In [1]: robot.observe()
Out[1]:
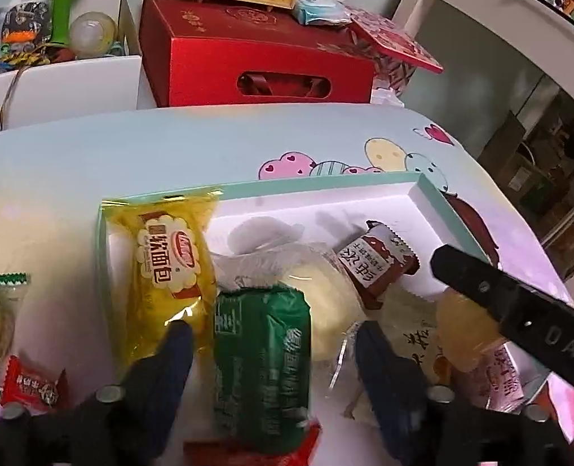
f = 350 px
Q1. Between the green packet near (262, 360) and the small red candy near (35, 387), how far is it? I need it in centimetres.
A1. 11.7 centimeters

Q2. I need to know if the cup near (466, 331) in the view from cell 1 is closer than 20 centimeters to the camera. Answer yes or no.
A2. yes

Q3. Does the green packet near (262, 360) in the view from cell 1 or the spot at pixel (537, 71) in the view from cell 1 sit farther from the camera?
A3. the spot at pixel (537, 71) in the view from cell 1

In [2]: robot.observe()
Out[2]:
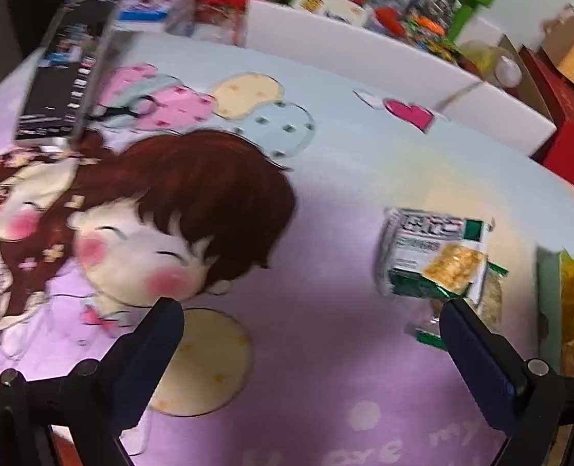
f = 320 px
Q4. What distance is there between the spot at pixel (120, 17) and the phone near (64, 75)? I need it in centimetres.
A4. 18.3 centimeters

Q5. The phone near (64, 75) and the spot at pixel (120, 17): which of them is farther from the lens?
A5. the spot at pixel (120, 17)

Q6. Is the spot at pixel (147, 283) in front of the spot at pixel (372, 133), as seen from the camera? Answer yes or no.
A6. yes

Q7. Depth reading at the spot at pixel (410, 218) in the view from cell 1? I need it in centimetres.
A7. 31.7 centimeters

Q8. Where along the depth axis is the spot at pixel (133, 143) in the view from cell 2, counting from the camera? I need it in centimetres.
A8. 21.1 centimeters

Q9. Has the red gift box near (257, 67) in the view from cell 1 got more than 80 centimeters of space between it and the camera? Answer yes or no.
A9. no

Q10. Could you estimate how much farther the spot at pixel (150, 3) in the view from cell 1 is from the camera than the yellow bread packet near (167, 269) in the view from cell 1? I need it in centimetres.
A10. 25.7 centimeters

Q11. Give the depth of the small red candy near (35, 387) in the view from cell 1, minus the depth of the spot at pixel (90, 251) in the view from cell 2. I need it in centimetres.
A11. -4.3 centimeters

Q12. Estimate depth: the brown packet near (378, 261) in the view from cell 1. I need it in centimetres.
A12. 23.3 centimeters

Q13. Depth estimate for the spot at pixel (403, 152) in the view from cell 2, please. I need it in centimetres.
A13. 24.7 centimeters

